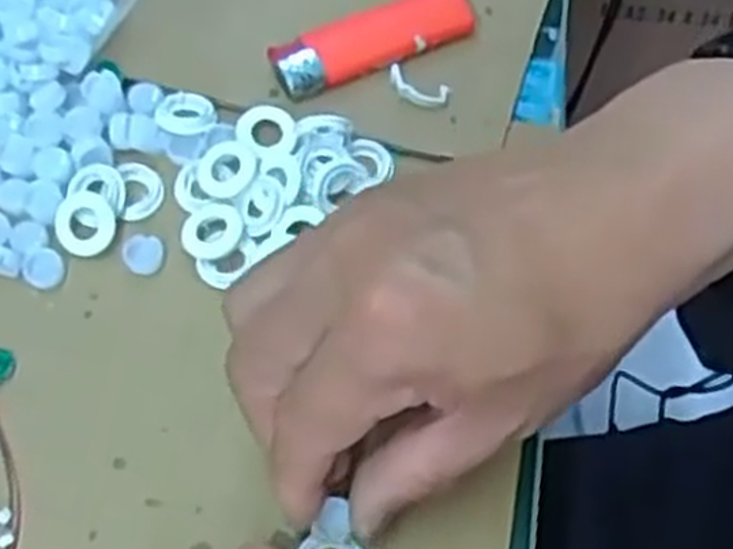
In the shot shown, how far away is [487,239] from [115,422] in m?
0.157

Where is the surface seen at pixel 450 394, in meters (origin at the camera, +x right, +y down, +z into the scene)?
(0.023, 0.033, 0.292)

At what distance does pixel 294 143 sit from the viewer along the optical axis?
0.406 meters

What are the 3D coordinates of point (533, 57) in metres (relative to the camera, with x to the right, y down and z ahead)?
(0.067, -0.087, 0.439)

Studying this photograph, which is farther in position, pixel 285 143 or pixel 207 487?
pixel 285 143

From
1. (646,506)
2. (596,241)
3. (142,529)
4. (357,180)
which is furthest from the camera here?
(646,506)

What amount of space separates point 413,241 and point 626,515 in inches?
8.73

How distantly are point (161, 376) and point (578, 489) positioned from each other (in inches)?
7.50

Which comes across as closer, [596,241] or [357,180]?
[596,241]

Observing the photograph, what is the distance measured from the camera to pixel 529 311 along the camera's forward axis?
0.284 m

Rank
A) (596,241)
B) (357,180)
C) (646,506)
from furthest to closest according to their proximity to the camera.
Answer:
(646,506) > (357,180) > (596,241)

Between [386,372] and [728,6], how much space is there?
0.913m

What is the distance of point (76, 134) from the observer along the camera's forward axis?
40.7 cm

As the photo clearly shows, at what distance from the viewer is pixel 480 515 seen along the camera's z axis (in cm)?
35.1

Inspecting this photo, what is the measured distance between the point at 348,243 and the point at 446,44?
0.163m

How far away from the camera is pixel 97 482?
36.0 centimetres

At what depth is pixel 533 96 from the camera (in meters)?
0.430

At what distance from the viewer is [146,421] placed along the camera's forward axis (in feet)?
1.207

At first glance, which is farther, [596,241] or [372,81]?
[372,81]

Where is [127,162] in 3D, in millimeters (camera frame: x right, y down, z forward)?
(-89, -41, 408)

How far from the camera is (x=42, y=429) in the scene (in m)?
0.368

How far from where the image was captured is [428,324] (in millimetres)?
278

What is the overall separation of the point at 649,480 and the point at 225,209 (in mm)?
211
